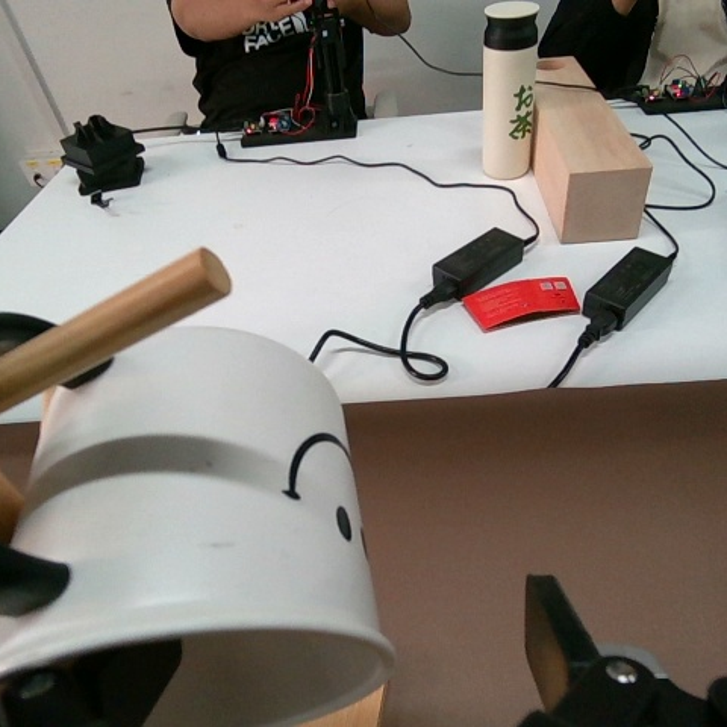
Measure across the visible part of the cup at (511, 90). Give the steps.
True size ~ 6.4 cm
Edges: (483, 89), (533, 91)
Apparent size = sqrt((533 - 483)**2 + (91 - 89)**2) = 50 px
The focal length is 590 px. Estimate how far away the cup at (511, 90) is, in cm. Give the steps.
Depth = focal length * true size / apparent size = 590 * 6.4 / 50 = 75.5 cm
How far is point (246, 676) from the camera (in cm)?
17.5
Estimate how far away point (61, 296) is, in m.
0.705
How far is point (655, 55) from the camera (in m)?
1.271
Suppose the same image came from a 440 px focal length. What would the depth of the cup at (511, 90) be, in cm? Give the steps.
Depth = focal length * true size / apparent size = 440 * 6.4 / 50 = 56.3 cm
